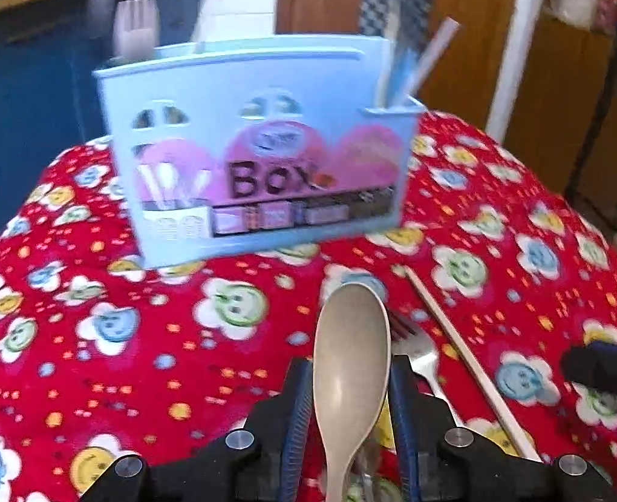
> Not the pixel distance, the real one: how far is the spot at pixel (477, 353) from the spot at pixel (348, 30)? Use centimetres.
130.0 centimetres
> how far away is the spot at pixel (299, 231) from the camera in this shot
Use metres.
Its depth is about 0.243 metres.
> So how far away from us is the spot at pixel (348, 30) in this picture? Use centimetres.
Estimated at 117.2 centimetres.
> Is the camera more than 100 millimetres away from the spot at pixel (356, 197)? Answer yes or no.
Yes
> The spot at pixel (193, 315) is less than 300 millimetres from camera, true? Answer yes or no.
Yes
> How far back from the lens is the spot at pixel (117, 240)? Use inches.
10.7 inches.
